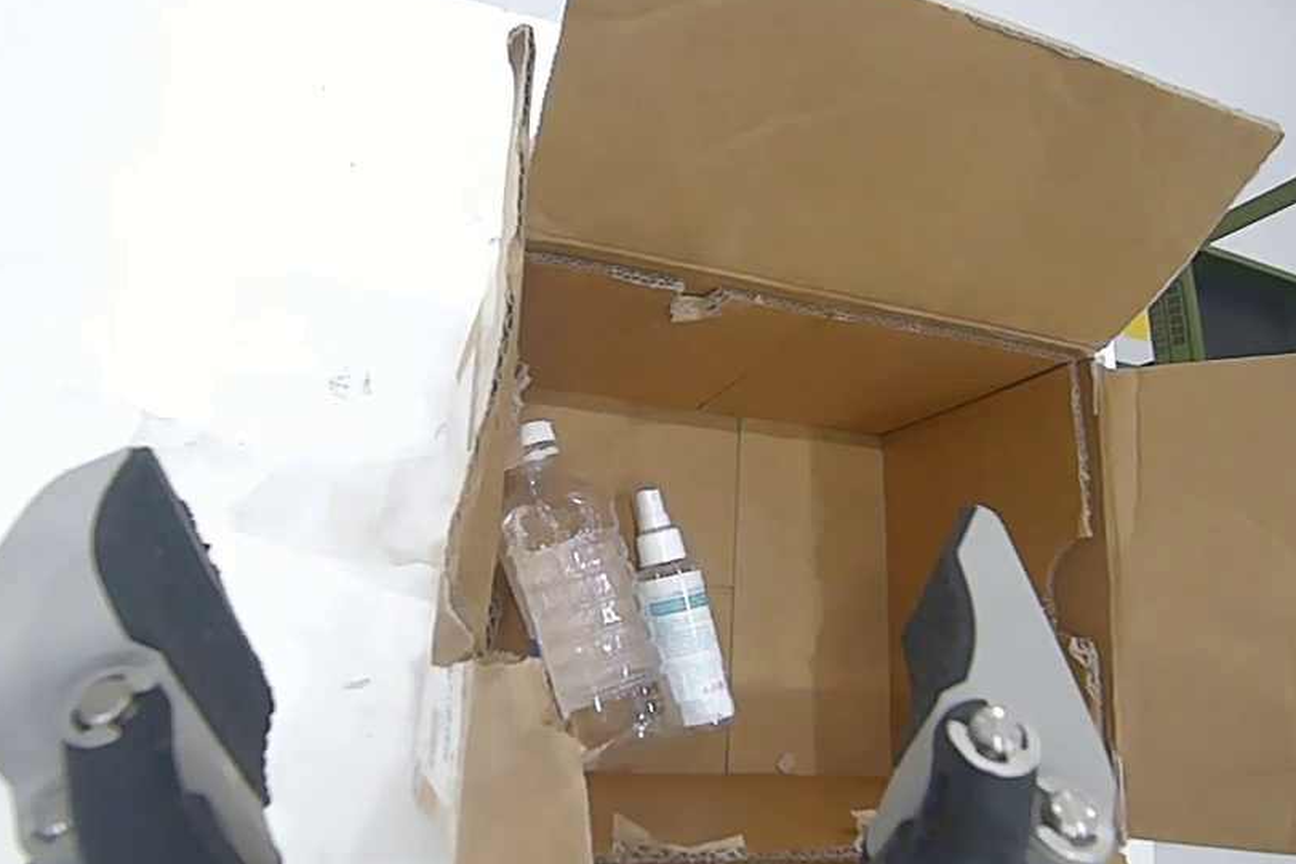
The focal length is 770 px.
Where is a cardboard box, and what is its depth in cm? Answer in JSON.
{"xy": [824, 242], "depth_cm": 32.2}
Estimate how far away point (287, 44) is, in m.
0.464
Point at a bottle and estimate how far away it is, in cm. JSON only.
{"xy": [562, 536], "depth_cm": 41.4}
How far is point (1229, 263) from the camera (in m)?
0.907
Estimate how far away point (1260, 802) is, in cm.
31.9
